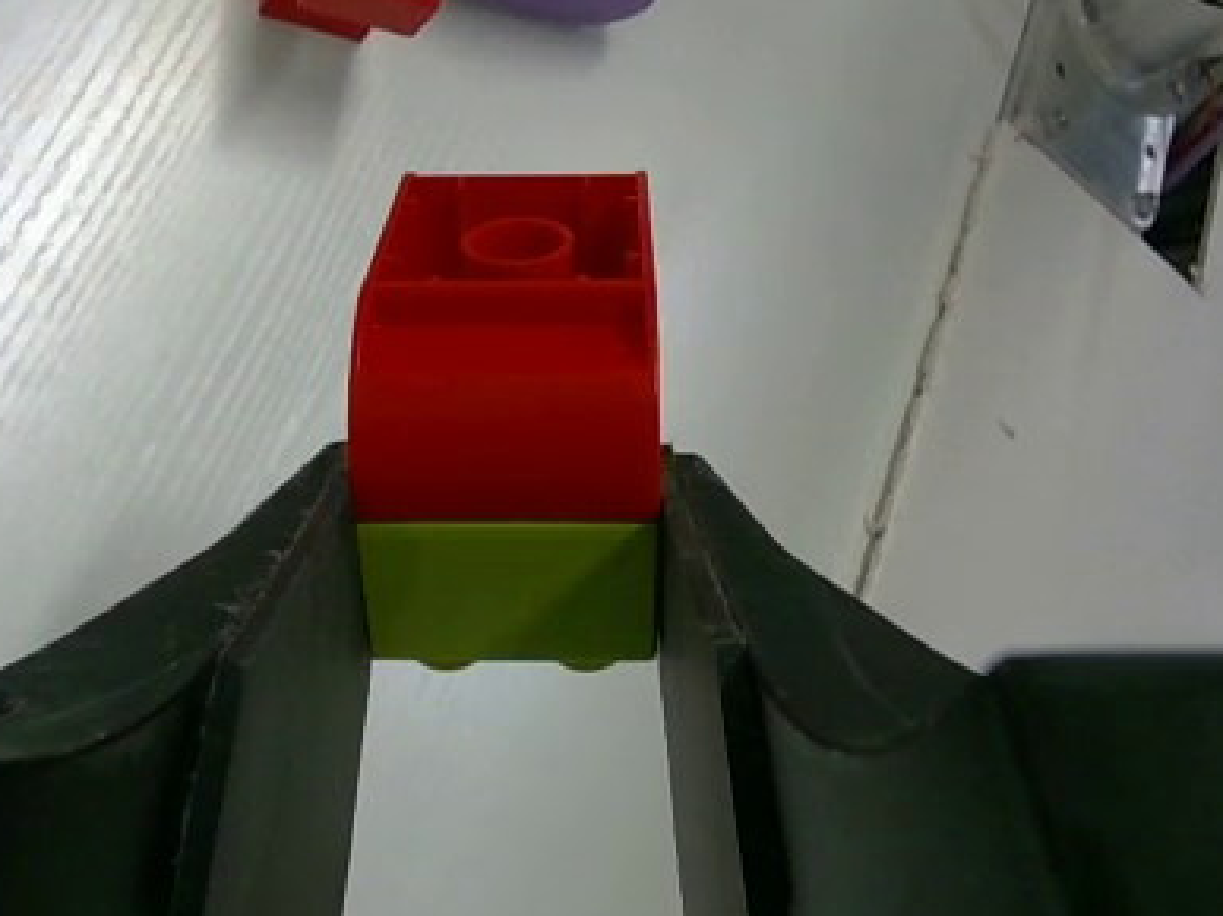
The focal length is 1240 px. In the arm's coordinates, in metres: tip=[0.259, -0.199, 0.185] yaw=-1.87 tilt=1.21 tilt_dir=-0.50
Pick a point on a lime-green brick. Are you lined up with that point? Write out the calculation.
Lime-green brick: pixel (456, 592)
Spot straight below the gripper: (515, 477)
Offset right in the image ≈ -0.011 m
Offset up in the image ≈ -0.014 m
Image right, in the arm's axes = (cos(yaw), sin(yaw)) = (cos(-1.87), sin(-1.87)) = (-0.295, -0.956)
Image up, in the arm's axes = (-sin(yaw), cos(yaw)) = (0.956, -0.295)
Move = offset right × image right + offset up × image up = -0.011 × (-0.295, -0.956) + (-0.014) × (0.956, -0.295) = (-0.010, 0.015) m
Target = tip + move = (0.259, -0.199) + (-0.010, 0.015) = (0.249, -0.184) m
Distance to move = √((-0.010)² + 0.015²) = 0.018 m
Lined up (within 0.02 m)? 0.018 < 0.02, so yes
